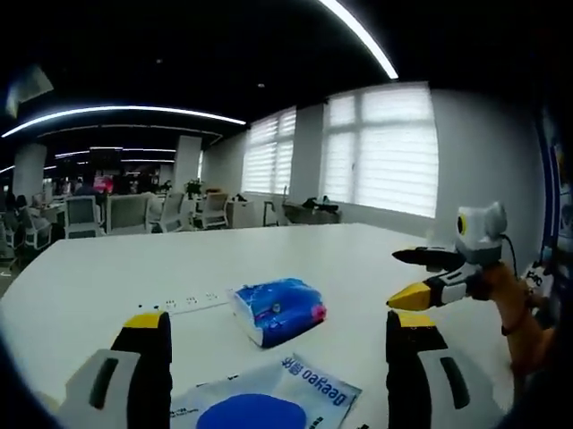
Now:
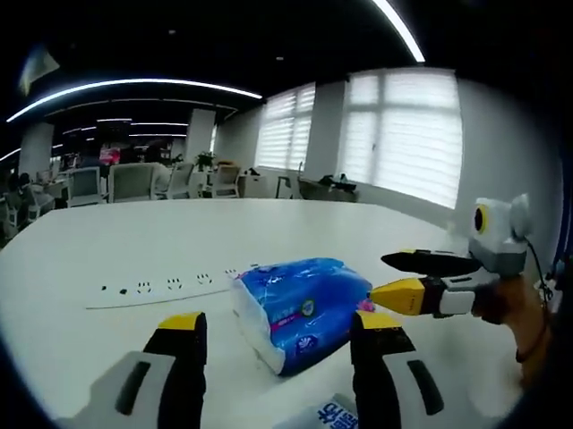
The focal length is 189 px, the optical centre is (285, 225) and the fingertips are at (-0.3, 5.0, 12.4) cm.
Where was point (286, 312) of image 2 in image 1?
[263, 309]
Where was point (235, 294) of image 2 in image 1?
[233, 303]
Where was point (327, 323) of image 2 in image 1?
[289, 316]
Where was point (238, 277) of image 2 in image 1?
[234, 292]
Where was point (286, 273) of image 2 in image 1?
[262, 288]
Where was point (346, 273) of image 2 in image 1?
[301, 286]
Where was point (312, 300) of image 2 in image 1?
[278, 303]
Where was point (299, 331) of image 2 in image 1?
[271, 320]
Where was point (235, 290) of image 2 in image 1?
[233, 300]
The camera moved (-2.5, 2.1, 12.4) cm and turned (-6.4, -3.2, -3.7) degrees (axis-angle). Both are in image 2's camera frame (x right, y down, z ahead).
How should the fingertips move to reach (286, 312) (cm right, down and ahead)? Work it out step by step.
Same point in image 1: (263, 309)
Lens distortion: too large to triangulate
Depth ≈ 13.6 cm
Right of the camera ≈ 0.1 cm
Down from the camera ≈ 6.8 cm
From the fingertips = (right, down, depth) − fingertips = (0.1, 6.8, 13.6) − (-0.3, 5.0, 12.4) = (0.4, 1.8, 1.2) cm
Between the fingers? maybe
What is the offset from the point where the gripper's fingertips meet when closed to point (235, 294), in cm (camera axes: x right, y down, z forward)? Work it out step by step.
Same point in image 1: (233, 303)
Lens distortion: too large to triangulate
Depth ≈ 16.4 cm
Right of the camera ≈ -4.6 cm
Down from the camera ≈ 6.5 cm
From the fingertips = (right, down, depth) − fingertips = (-4.6, 6.5, 16.4) − (-0.3, 5.0, 12.4) = (-4.3, 1.5, 4.0) cm
Between the fingers? no
